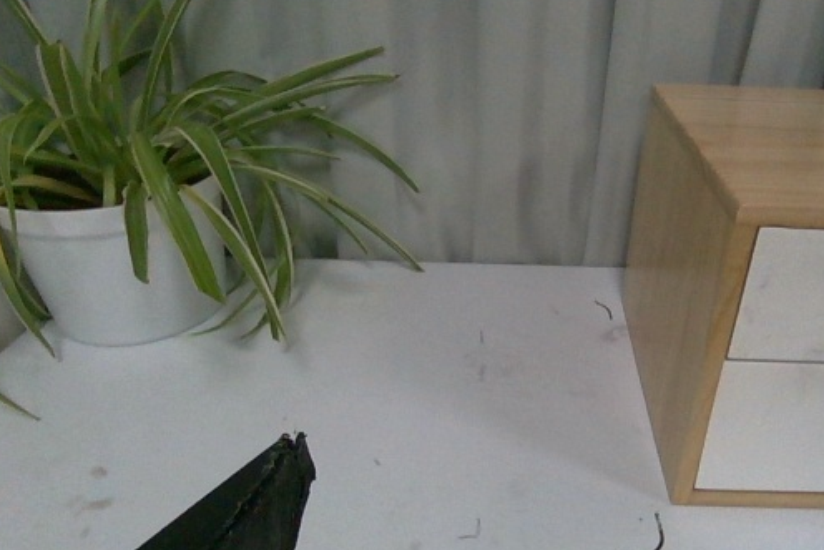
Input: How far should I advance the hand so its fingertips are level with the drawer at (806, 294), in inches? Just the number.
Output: 8.7
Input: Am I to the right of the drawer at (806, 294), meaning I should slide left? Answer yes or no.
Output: No
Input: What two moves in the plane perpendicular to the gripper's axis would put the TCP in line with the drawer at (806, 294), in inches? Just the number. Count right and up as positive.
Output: (5.8, -3.9)
